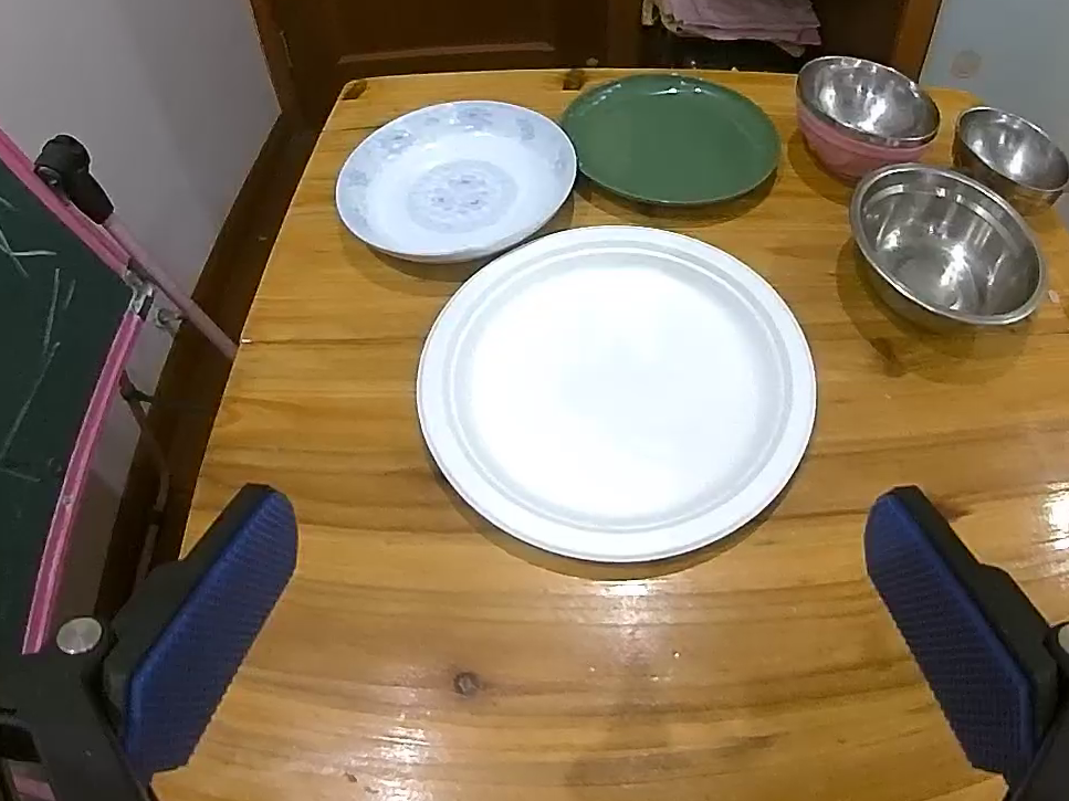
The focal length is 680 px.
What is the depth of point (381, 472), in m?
0.366
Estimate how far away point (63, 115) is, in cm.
80.6
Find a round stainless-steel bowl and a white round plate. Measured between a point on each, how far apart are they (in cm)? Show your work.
Round stainless-steel bowl: pixel (1005, 150), depth ~ 49.3 cm
White round plate: pixel (452, 181), depth ~ 51.4 cm
Gap in the image plane ~ 46.8 cm
Depth gap = 51.4 - 49.3 = 2.1 cm
Total distance = sqrt(gap in the image plane**2 + depth gap**2) = sqrt(46.8**2 + 2.1**2) = 46.8 cm
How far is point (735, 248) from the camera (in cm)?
47.4
